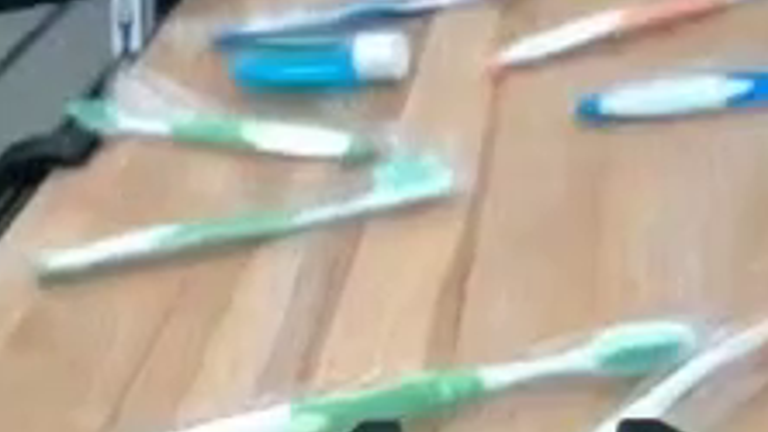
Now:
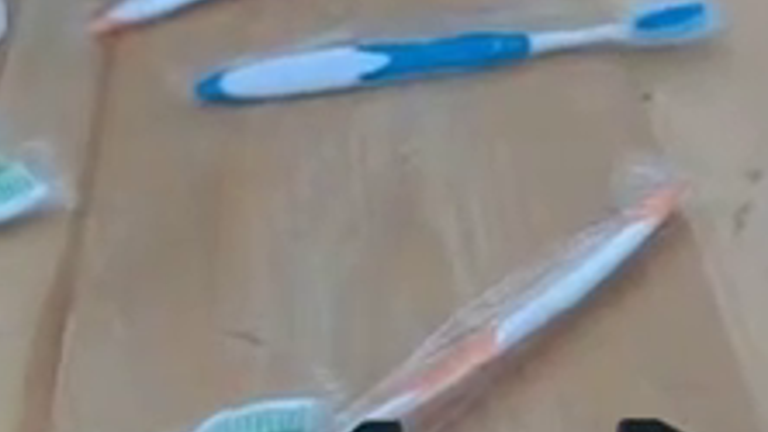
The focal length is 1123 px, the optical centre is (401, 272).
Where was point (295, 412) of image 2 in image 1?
[673, 334]
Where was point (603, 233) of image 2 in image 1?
out of view
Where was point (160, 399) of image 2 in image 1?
[552, 327]
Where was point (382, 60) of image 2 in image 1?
[746, 86]
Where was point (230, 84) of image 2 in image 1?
[607, 104]
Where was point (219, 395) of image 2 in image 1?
[603, 327]
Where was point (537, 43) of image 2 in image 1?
out of view
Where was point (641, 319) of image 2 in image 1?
out of view
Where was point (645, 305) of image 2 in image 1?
out of view
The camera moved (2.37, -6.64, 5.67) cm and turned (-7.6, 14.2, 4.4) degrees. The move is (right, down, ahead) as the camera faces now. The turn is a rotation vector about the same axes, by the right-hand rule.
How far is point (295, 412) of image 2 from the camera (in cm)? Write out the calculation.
Same point in image 1: (673, 334)
Lens distortion: small
Corrected for the turn = (673, 334) rotated by (7.6, -14.2, -4.4) degrees = (388, 175)
Shift in y = 175 − 412 = -237 px
Pixels from centre = 175 − 272 = -97 px
Depth = (focal length × move down − pixels from centre × move ahead) / shift = (1123 × (-6.64) − (-97) × 5.67) / (-237) = (-7456.72 − (-549.99)) / (-237) = -6906.73 / (-237) = 29.1 cm
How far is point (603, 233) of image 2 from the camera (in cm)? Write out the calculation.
Same point in image 1: out of view, so can't triangulate
Estimated depth ≈ 32.7 cm
